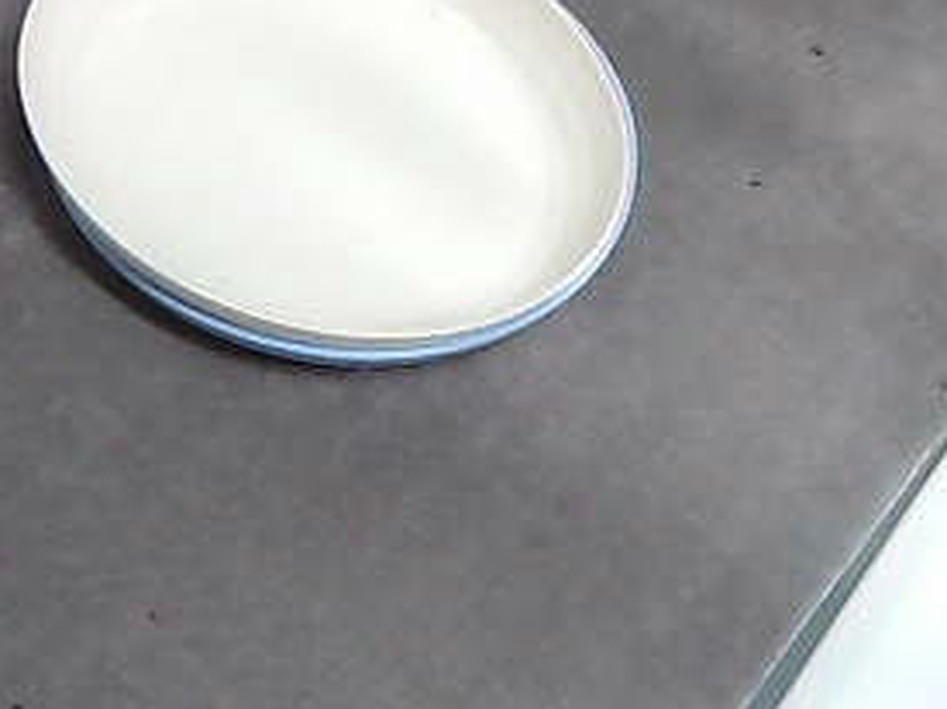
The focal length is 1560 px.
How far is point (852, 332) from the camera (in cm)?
55.1
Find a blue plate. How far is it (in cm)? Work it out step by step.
Location: (315, 335)
Edges: (22, 28), (624, 228)
Apparent size = sqrt((624 - 22)^2 + (228 - 28)^2) = 634 px
True size ≈ 20.5 cm
Distance = focal length * true size / apparent size = 1560 * 20.5 / 634 = 50.4 cm
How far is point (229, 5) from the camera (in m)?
0.562
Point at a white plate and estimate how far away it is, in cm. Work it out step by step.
Location: (325, 111)
Edges: (14, 50), (632, 204)
Apparent size = sqrt((632 - 14)^2 + (204 - 50)^2) = 637 px
True size ≈ 20.5 cm
Distance = focal length * true size / apparent size = 1560 * 20.5 / 637 = 50.2 cm
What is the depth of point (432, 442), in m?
0.492
